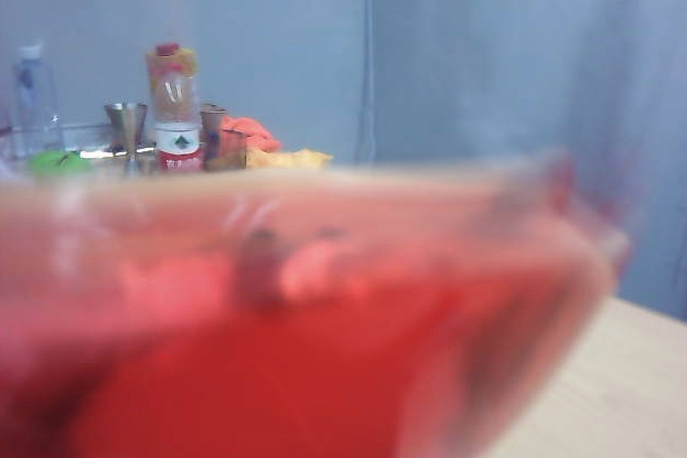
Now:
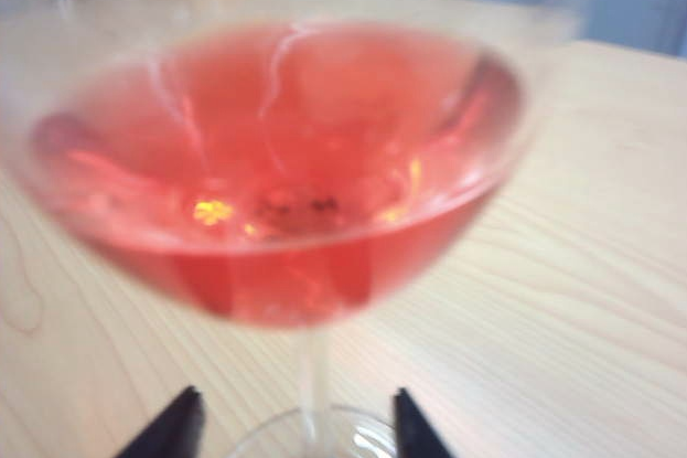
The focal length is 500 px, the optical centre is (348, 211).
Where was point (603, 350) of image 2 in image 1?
out of view
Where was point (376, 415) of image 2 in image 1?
out of view
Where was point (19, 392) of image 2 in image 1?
out of view
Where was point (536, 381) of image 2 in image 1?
out of view
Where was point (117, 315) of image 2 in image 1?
out of view
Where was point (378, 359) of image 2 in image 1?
out of view
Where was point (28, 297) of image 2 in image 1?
out of view
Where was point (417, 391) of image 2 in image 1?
out of view
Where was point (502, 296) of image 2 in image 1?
out of view
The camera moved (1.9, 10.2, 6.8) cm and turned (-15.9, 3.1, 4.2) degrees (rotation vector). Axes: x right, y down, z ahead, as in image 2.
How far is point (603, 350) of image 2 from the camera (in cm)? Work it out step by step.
Same point in image 1: out of view, so can't triangulate
Estimated depth ≈ 20.2 cm
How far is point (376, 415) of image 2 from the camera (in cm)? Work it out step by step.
Same point in image 1: out of view, so can't triangulate
Estimated depth ≈ 18.0 cm
